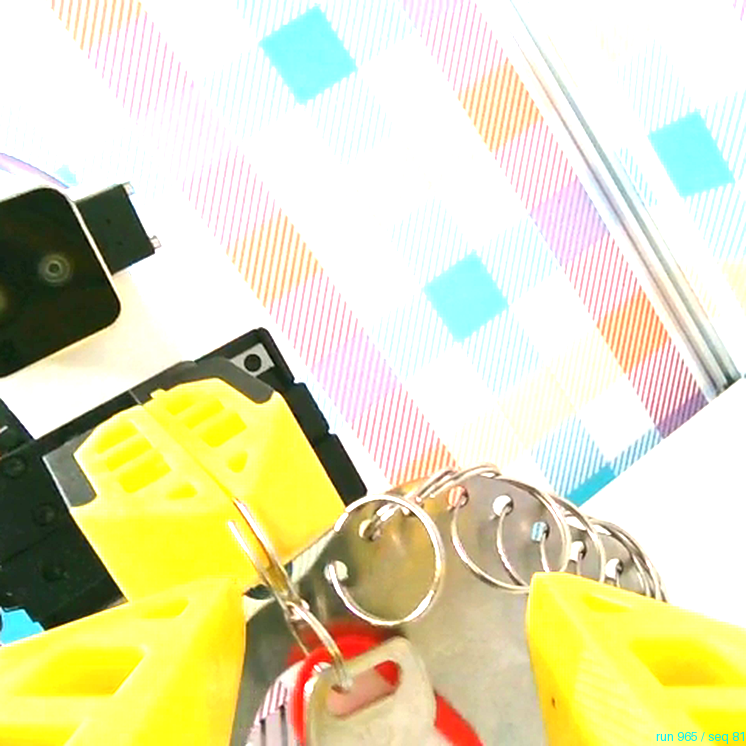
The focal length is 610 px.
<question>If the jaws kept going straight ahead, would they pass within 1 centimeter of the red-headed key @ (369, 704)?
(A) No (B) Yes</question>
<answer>A</answer>
